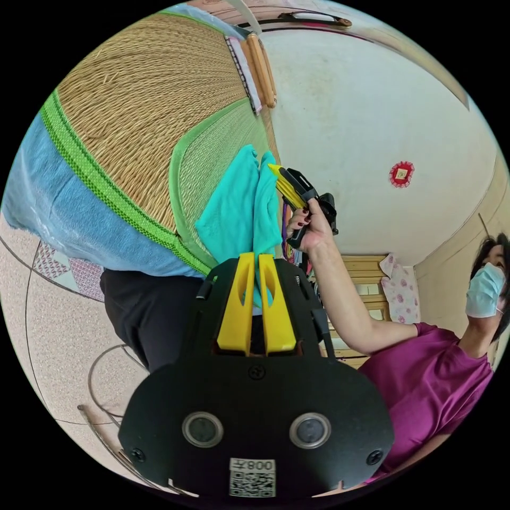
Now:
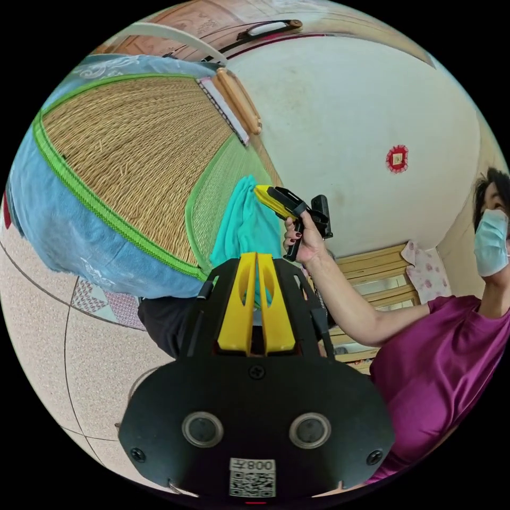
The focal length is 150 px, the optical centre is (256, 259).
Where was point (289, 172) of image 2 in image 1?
[290, 158]
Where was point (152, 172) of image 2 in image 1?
[144, 92]
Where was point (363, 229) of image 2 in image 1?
[349, 231]
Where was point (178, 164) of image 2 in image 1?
[180, 97]
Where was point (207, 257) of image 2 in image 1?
[191, 223]
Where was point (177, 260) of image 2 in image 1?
[145, 217]
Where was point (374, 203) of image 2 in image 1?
[366, 209]
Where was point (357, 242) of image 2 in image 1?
[340, 243]
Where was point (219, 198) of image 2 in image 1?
[219, 154]
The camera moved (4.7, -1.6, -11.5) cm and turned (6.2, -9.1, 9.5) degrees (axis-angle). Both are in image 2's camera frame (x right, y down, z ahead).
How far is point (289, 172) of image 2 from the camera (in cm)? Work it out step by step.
Match in image 1: (290, 158)
Lens distortion: too large to triangulate
Depth ≈ 174.0 cm
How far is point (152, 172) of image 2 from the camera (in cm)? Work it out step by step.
Match in image 1: (144, 92)
Lens distortion: too large to triangulate
Depth ≈ 26.3 cm
